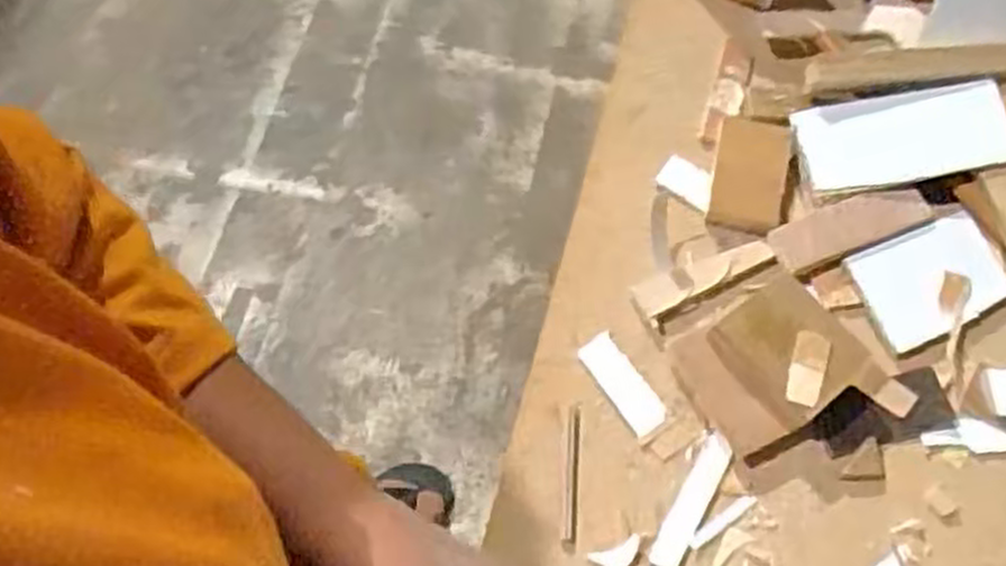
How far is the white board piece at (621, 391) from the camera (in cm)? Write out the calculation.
Opposite edges: (588, 341), (657, 429)
Actual size: about 6.6 cm
Size in the image = sqrt((657 - 588)^2 + (429 - 341)^2) = 112 px
Focal length: about 880 px
Depth = focal length * actual size / size in the image = 880 * 6.6 / 112 = 51.9 cm
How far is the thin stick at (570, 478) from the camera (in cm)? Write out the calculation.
Opposite edges: (573, 405), (570, 551)
Actual size: about 8.3 cm
Size in the image = sqrt((573 - 570)^2 + (551 - 405)^2) = 146 px
Depth = focal length * actual size / size in the image = 880 * 8.3 / 146 = 50.0 cm
